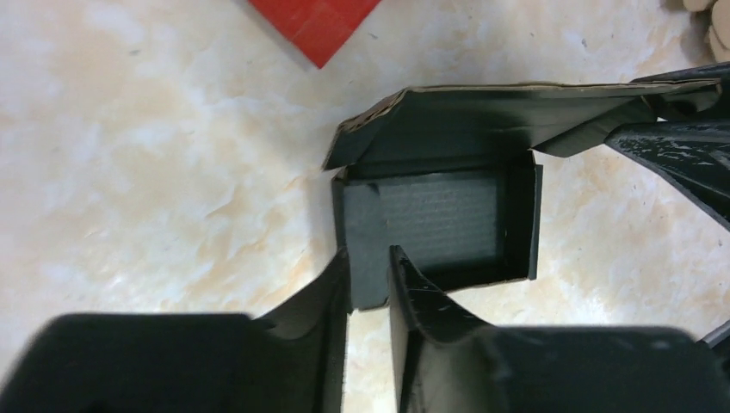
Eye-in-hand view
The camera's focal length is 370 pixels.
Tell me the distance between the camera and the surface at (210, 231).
~0.215 metres.
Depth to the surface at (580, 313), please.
~0.305 metres.
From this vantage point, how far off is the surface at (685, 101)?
~0.162 metres.
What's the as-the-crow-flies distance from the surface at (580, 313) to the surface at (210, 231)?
~0.291 metres.
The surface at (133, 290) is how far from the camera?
~0.209 metres.
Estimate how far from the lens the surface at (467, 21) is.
~0.236 metres.
